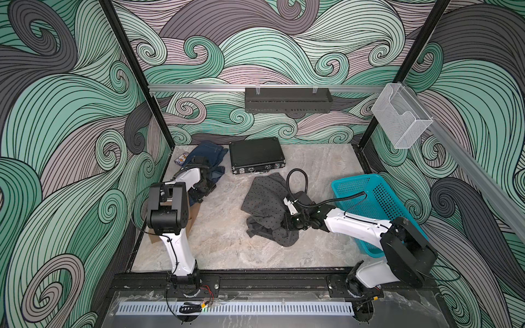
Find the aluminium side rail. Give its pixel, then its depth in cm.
(474, 169), 59.8 cm
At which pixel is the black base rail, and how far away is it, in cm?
(423, 284), 42.1 cm
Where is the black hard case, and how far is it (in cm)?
(255, 154), 112.9 cm
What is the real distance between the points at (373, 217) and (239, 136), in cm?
86.8
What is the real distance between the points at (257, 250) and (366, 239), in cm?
46.5
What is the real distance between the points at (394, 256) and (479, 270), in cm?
44.0
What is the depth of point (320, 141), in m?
1.267
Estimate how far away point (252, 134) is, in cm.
121.8
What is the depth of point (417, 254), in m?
0.443
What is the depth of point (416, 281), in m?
0.428
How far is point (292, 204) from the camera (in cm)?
72.8
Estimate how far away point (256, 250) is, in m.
0.843
